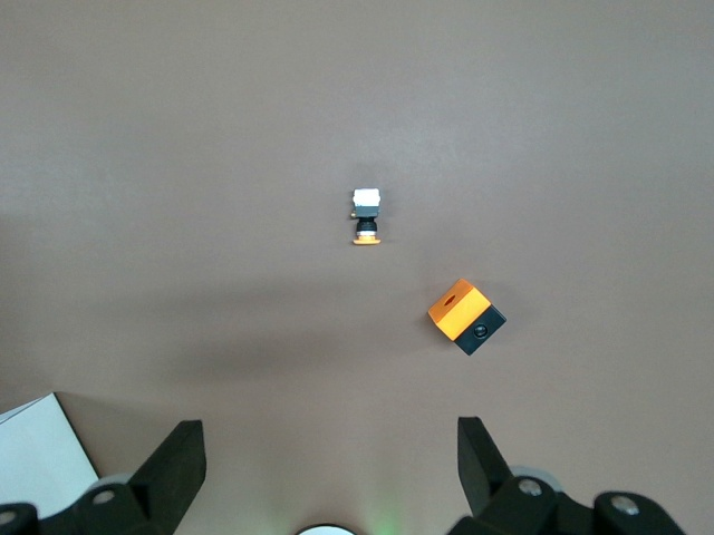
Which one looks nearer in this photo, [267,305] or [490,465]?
[490,465]

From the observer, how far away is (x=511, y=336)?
0.653 metres

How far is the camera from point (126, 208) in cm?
62.0

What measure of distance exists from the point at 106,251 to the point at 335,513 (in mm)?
543

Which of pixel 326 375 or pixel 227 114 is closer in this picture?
pixel 227 114

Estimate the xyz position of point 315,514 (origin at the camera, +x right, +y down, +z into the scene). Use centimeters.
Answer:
(-7.3, 40.0, 69.8)

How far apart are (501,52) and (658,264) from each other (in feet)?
1.270

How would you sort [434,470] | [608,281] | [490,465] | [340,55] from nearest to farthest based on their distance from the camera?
[490,465], [340,55], [608,281], [434,470]

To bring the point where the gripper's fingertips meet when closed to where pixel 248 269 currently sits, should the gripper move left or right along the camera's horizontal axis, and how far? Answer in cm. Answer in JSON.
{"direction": "left", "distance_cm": 15.3}

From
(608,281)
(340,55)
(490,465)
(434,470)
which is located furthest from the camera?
(434,470)

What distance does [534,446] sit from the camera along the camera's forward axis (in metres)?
0.682

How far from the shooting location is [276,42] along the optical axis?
1.922 feet

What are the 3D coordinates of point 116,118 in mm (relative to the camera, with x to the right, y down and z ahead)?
(-341, -211, 600)

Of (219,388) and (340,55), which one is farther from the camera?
(219,388)

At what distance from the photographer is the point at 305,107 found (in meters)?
0.599

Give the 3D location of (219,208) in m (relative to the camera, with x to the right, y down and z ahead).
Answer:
(-0.202, -0.087, 0.621)

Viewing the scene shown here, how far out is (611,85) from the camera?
597 millimetres

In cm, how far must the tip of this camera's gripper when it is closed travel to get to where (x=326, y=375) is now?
50.9

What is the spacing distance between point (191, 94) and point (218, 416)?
0.479 meters

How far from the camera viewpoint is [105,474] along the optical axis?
2.234 feet

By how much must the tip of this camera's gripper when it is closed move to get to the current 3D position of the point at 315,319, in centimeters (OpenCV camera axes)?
(-5.6, 1.5, 48.3)

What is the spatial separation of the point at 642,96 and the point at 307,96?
46.9 cm

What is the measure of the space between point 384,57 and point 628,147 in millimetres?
370

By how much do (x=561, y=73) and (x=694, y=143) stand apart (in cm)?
21.8

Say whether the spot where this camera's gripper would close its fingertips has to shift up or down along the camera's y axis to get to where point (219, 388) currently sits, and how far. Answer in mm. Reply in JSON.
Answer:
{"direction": "down", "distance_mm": 124}

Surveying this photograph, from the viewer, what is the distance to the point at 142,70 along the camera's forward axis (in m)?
0.591

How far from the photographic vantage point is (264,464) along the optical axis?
2.242ft
